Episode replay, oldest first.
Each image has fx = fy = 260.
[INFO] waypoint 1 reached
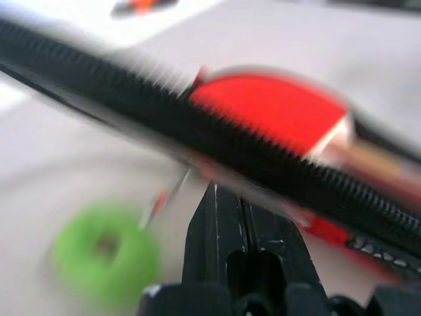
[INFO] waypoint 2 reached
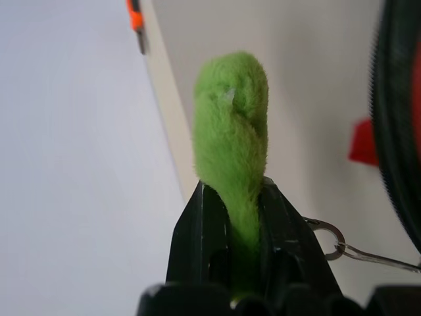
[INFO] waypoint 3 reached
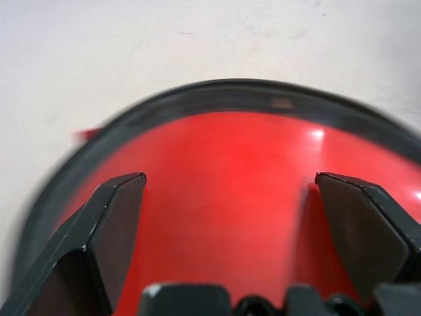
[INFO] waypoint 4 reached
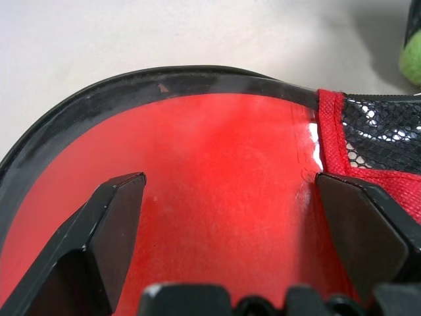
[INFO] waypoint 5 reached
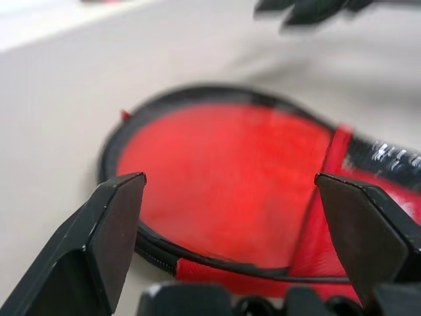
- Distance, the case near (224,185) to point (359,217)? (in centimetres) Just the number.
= 10
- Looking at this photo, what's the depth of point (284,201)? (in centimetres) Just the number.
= 16
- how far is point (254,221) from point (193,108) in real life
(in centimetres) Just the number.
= 12
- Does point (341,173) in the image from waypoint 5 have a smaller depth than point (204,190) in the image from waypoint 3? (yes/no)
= No.
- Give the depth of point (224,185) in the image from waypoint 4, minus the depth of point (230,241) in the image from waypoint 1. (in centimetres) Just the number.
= 5
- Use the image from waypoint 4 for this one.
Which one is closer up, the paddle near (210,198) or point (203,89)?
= paddle near (210,198)
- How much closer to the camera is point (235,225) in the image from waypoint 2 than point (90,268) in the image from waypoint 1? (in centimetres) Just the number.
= 9
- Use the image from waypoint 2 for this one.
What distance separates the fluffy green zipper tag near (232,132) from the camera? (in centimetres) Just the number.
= 7
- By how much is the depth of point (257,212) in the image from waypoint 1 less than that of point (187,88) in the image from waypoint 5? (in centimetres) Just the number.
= 18
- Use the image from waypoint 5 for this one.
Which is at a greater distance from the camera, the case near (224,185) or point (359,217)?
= case near (224,185)
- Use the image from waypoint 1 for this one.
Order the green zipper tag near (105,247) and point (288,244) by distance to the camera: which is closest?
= point (288,244)
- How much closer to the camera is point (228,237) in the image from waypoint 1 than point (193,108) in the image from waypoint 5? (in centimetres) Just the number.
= 17
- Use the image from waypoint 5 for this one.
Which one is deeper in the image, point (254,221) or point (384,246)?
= point (254,221)
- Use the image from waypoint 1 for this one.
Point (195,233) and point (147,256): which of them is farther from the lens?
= point (147,256)
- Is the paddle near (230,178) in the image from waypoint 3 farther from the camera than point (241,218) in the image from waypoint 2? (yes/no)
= Yes.
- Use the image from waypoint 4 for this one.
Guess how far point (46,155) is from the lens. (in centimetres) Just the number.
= 13
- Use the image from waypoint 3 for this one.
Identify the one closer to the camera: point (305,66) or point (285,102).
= point (285,102)
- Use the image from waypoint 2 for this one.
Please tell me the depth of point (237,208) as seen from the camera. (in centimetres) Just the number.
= 7
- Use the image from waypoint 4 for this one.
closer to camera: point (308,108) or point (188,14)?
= point (308,108)
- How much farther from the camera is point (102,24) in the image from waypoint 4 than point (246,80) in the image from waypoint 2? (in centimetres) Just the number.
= 15
